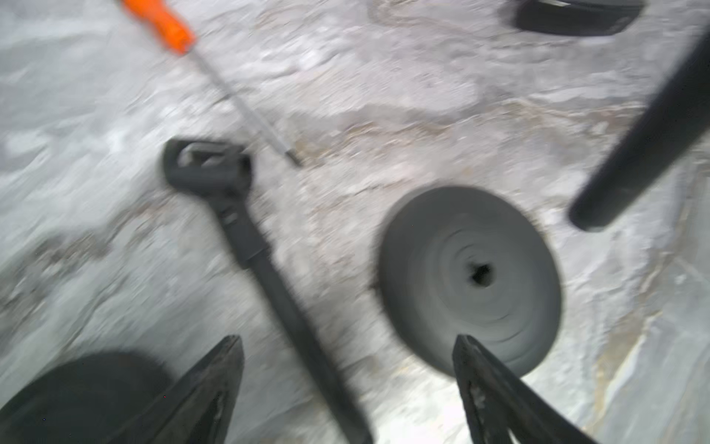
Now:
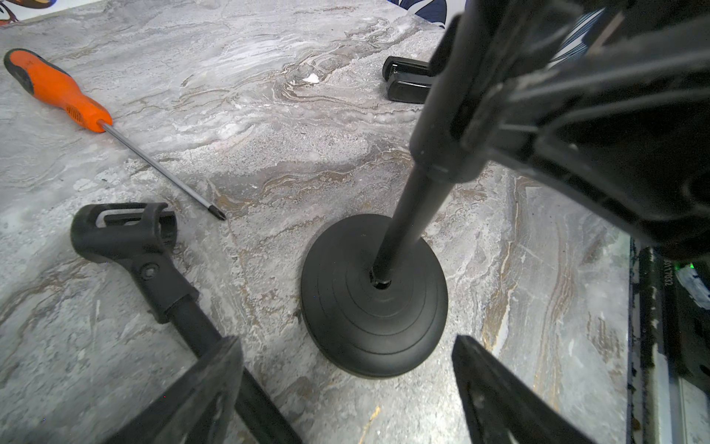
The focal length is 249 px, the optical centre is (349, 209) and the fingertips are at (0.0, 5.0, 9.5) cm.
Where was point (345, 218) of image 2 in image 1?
[438, 186]
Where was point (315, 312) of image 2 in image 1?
[393, 289]
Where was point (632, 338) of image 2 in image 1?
out of view
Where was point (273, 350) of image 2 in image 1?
[344, 319]
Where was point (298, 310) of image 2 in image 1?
[376, 282]
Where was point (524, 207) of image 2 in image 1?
[699, 206]
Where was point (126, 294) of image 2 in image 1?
[210, 230]
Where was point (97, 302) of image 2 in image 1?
[186, 233]
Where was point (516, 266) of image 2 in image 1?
[667, 288]
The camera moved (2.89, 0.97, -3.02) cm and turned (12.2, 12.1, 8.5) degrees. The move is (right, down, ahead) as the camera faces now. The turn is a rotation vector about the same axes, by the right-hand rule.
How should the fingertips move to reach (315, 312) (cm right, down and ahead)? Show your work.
In image 1: (393, 289)
Lens distortion: small
With the camera's turn undone = (393, 289) rotated by (-12.2, -12.1, -8.5) degrees = (358, 346)
Disparity in x = 358 - 315 = 43 px
Pixels from centre = 358 - 349 = 9 px
Depth = (focal length · move right - pixels from centre · move ahead) / disparity = (249 · 2.89 - 9 · (-3.02)) / 43 = (719.61 - (-27.18)) / 43 = 746.79 / 43 = 17.4 cm
Right of the camera ≈ -2.4 cm
Down from the camera ≈ 6.8 cm
From the fingertips = (right, down, depth) - fingertips = (-2.4, 6.8, 17.4) - (0.0, 5.0, 9.5) = (-2.4, 1.8, 7.9) cm
Would the fingertips close on that exact spot? no
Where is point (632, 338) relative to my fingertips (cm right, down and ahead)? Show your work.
In image 1: out of view, so can't triangulate
Estimated depth ≈ 20.5 cm
Right of the camera ≈ 23.3 cm
Down from the camera ≈ 10.0 cm
From the fingertips = (right, down, depth) - fingertips = (23.3, 10.0, 20.5) - (0.0, 5.0, 9.5) = (23.3, 5.0, 11.0) cm
Would the fingertips close on that exact spot? no
